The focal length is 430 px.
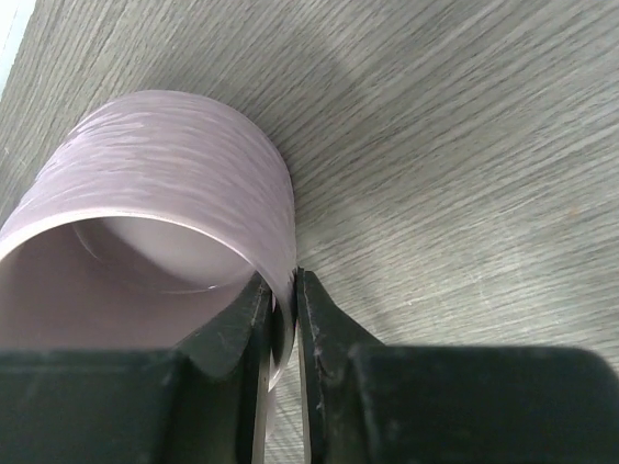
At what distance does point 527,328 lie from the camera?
16.4 centimetres

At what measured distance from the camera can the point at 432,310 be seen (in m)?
0.181

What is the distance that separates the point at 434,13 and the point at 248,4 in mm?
69

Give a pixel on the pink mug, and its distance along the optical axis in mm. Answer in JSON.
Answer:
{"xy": [154, 179], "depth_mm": 102}

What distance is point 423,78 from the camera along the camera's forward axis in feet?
0.469

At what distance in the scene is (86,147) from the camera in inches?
4.48

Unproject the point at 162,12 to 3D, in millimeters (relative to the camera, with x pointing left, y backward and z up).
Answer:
(63, -179, 94)

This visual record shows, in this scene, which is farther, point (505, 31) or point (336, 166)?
point (336, 166)

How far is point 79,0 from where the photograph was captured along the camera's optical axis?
0.652ft

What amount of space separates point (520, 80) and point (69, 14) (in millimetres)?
207

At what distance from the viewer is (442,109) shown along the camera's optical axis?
14.5 centimetres

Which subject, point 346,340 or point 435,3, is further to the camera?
point 435,3

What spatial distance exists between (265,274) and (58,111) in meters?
0.202

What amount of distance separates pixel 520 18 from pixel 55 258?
16.3 centimetres

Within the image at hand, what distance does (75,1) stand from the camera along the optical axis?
200mm

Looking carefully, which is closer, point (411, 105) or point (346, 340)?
point (346, 340)

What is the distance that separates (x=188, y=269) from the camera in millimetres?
173

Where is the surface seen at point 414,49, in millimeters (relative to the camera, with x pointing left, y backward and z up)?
(-34, -141, 59)
